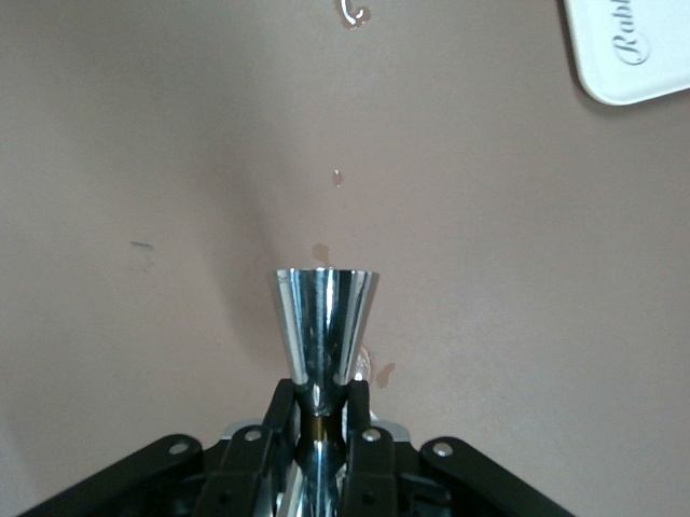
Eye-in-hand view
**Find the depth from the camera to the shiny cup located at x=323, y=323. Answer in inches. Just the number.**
5.4

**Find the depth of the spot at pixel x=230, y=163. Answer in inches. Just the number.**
13.6

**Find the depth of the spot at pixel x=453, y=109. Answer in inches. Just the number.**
13.4

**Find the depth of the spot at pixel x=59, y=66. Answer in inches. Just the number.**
13.2

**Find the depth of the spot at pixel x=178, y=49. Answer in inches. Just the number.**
13.2

